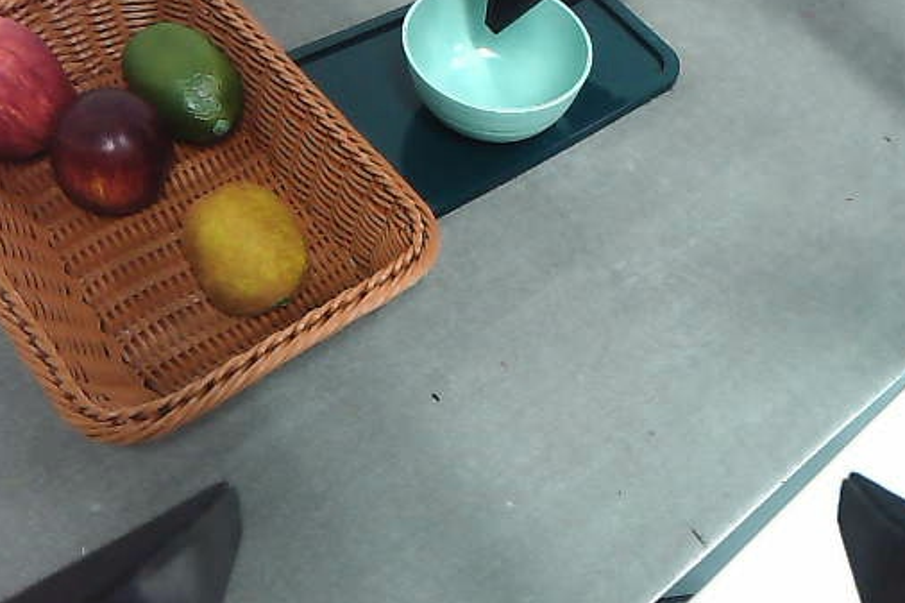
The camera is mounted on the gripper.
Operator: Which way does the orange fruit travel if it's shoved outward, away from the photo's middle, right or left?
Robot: left
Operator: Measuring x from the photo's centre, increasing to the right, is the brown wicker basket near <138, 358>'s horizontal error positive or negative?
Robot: negative
